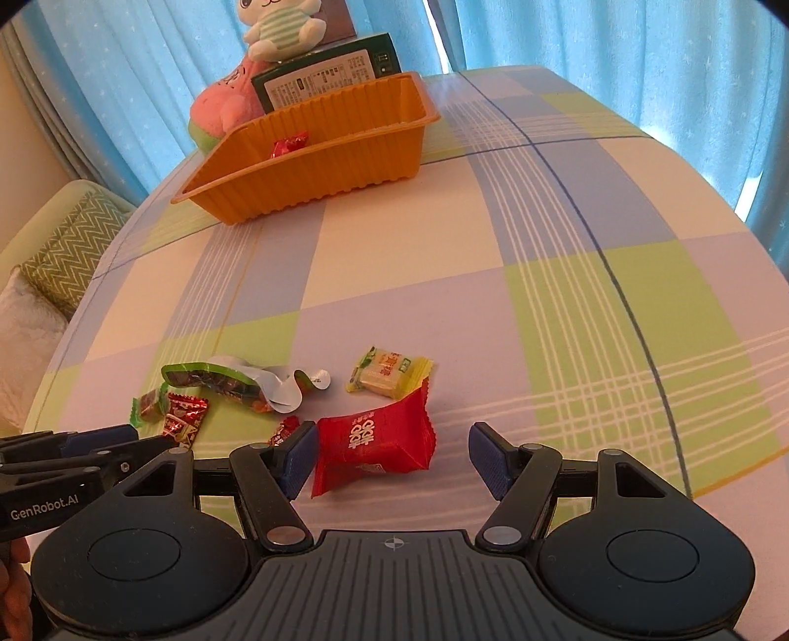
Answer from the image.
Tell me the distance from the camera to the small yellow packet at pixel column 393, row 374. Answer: 0.196 m
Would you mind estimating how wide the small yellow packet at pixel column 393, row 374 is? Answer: 0.024 m
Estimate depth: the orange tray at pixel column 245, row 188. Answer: 0.312 m
